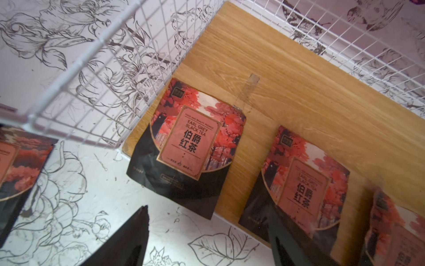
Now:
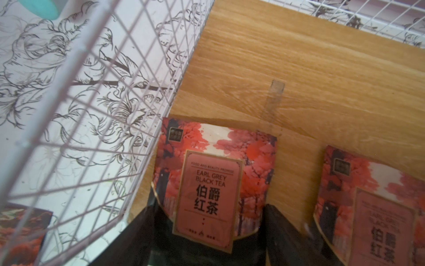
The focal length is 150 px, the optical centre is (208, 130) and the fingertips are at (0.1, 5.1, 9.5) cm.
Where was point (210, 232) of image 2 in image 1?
[186, 163]
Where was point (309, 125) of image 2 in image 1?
[271, 110]
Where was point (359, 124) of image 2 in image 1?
[305, 117]
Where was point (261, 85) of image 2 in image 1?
[243, 75]
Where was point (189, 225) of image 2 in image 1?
[172, 156]
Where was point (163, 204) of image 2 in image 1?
[155, 136]
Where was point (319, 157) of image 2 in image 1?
[273, 132]
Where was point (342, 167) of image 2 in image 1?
[287, 141]
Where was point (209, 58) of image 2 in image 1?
[208, 46]
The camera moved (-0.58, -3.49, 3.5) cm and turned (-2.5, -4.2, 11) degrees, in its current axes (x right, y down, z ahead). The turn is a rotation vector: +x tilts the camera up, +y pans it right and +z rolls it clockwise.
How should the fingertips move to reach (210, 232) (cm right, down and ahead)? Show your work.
In image 1: (186, 163)
Lens distortion: small
Without the rotation = (186, 163) rotated by (2.5, 4.2, -11) degrees = (203, 159)
Disparity in y = 159 - 232 = -73 px
Pixels from centre = 159 - 130 = 29 px
Depth = (focal length * move down - pixels from centre * move ahead) / disparity = (150 * (-3.49) - 29 * 3.5) / (-73) = (-523.5 - 101.5) / (-73) = -625 / (-73) = 8.6 cm
Right of the camera: about 0.1 cm
Down from the camera: about 5.5 cm
From the fingertips = (right, down, depth) - fingertips = (0.1, 5.5, 8.6) - (0.1, 5.1, 9.5) = (0.0, 0.4, -0.9) cm
Would the fingertips close on that exact spot? yes
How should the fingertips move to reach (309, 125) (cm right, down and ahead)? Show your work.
In image 1: (271, 110)
Lens distortion: small
Without the rotation = (271, 110) rotated by (2.5, 4.2, -11) degrees = (279, 89)
Disparity in y = 89 - 125 = -36 px
Pixels from centre = 89 - 130 = -41 px
Depth = (focal length * move down - pixels from centre * move ahead) / disparity = (150 * (-3.49) - (-41) * 3.5) / (-36) = (-523.5 - (-143.5)) / (-36) = -380 / (-36) = 10.6 cm
Right of the camera = (x - centre x) * depth / focal length = (309 - 208) * 10.6 / 150 = 7.1 cm
Down from the camera = (y - centre y) * depth / focal length = (125 - 130) * 10.6 / 150 = -0.4 cm
From the fingertips = (right, down, depth) - fingertips = (7.1, -0.4, 10.6) - (0.1, 5.1, 9.5) = (7.0, -5.5, 1.1) cm
Would the fingertips close on that exact spot? no
